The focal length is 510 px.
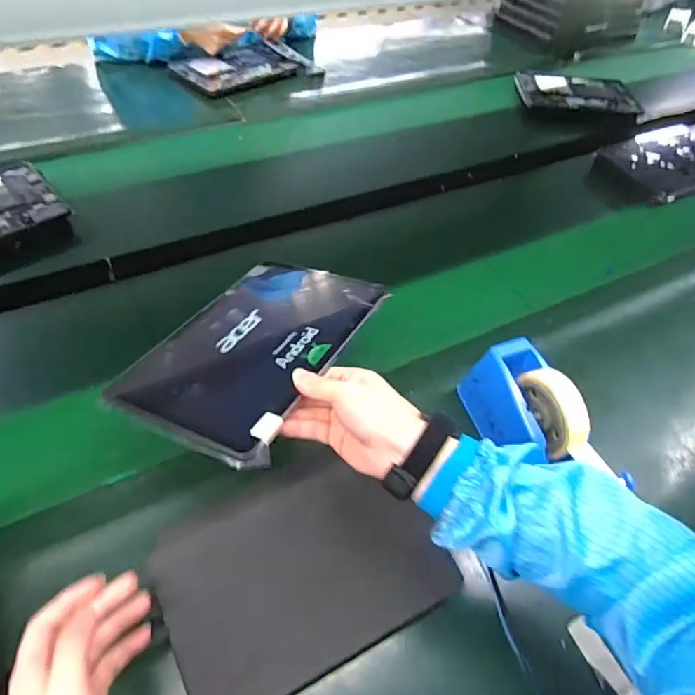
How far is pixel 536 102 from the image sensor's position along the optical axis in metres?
1.113

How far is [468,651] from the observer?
44.9 centimetres

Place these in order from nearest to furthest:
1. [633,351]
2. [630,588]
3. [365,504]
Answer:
[630,588], [365,504], [633,351]

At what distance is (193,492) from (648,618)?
1.329 ft

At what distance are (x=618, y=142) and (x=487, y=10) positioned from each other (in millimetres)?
712

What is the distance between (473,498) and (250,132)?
2.829 ft

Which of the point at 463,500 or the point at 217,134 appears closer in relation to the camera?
the point at 463,500

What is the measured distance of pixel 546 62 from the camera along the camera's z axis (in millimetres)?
1341

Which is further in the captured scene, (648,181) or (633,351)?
(648,181)

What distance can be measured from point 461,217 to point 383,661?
31.11 inches

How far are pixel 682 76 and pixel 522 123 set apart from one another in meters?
1.277

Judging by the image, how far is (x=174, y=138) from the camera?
3.134 feet

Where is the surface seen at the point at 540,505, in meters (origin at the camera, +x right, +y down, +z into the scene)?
(0.131, 0.107, 0.341)

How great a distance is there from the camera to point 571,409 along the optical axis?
0.493 m

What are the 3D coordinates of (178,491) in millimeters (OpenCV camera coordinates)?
(-174, 149, 521)

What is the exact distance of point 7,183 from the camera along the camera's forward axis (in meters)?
0.775

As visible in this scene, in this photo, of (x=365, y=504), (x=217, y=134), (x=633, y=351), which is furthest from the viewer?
(x=217, y=134)

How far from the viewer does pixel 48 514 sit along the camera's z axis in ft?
1.624

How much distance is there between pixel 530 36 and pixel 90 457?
1.535 meters

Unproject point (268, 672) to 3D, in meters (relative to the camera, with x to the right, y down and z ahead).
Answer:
(-0.066, 0.275, 0.426)

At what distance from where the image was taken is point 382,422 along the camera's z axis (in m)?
0.382

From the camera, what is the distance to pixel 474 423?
0.592 metres

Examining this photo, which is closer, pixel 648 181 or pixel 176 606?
pixel 176 606
